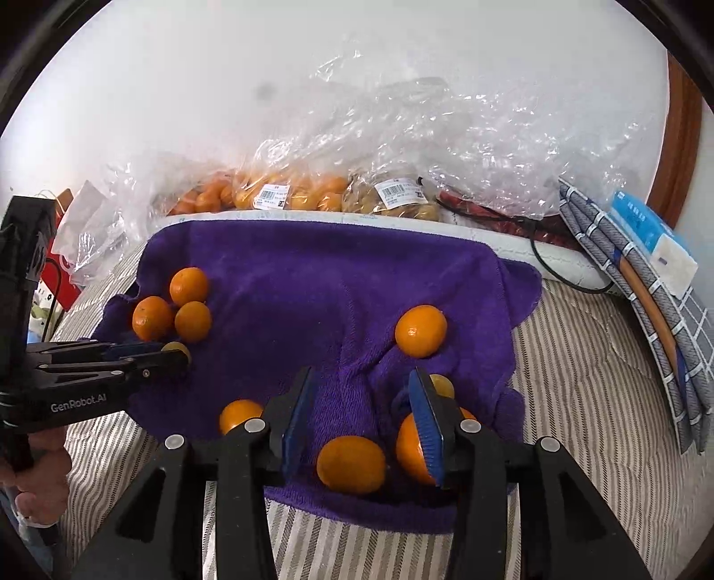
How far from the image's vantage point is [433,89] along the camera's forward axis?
266 mm

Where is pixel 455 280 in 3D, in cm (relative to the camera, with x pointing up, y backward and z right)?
(1.8, -20.2, 7.2)

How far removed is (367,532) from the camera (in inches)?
4.35

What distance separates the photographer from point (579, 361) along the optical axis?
0.559 ft

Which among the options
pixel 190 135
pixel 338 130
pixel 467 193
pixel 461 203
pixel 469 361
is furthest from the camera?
pixel 190 135

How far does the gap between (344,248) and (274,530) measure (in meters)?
0.223

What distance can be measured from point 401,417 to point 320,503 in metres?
0.070

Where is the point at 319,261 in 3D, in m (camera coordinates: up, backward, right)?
(0.038, -0.247, -0.039)

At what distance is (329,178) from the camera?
0.312 metres

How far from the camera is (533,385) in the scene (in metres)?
0.163

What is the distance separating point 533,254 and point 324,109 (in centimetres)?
31.6

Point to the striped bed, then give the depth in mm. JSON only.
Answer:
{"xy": [580, 401], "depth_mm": 147}

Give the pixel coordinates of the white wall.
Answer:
(178, 89)

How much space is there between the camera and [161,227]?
0.286 meters

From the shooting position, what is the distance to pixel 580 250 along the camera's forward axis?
0.218 m

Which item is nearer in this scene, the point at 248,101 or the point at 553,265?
the point at 553,265

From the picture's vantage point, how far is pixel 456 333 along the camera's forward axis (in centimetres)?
18.1

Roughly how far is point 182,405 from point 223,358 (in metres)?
0.050

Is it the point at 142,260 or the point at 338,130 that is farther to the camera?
the point at 338,130
